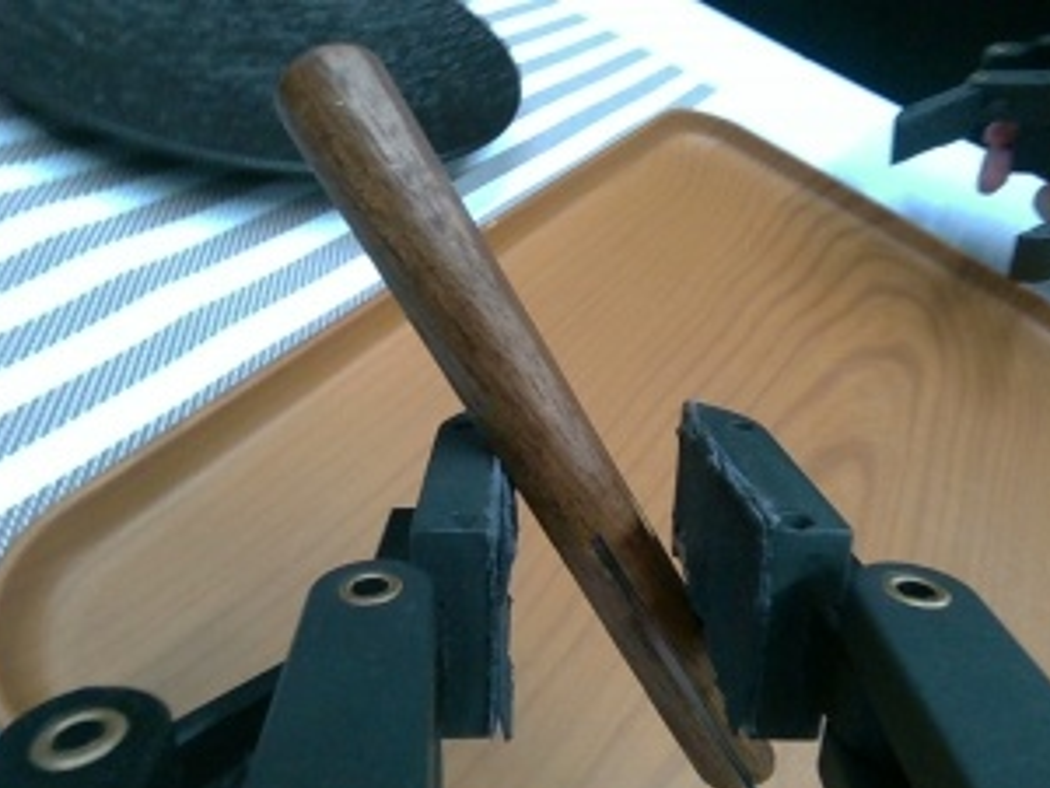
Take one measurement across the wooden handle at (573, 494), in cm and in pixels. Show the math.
Real size: about 9.9 cm
Edge pixels: (308, 52), (746, 782)
Apparent size = sqrt((746 - 308)^2 + (782 - 52)^2) = 851 px
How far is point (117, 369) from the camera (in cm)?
19.1
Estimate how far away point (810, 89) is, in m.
0.486
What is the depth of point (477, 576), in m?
0.075
